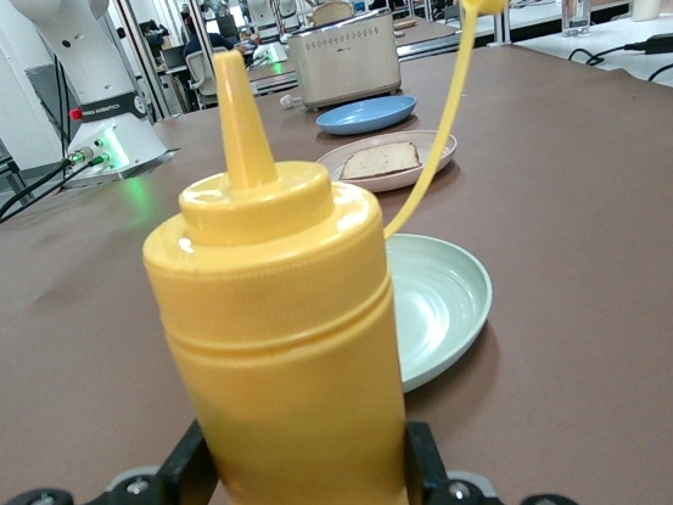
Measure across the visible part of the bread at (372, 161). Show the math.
Physical size ≈ 10.1 cm
Opposite edges: (344, 168), (416, 152)
Size in the image = sqrt((416 - 344)^2 + (168 - 152)^2) = 74 px
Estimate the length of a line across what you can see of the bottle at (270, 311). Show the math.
Physical size ≈ 5.0 cm
Opposite edges: (164, 328), (392, 293)
Size in the image = sqrt((392 - 164)^2 + (328 - 293)^2) = 231 px
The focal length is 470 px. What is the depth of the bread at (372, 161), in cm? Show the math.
Distance from the camera = focal length * physical size / size in the image = 470 * 10.1 / 74 = 64.1 cm
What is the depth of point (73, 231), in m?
0.71
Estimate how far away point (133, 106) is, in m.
1.00
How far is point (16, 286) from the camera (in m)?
0.57
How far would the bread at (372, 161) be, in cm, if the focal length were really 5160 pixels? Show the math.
Distance from the camera = focal length * physical size / size in the image = 5160 * 10.1 / 74 = 704.3 cm
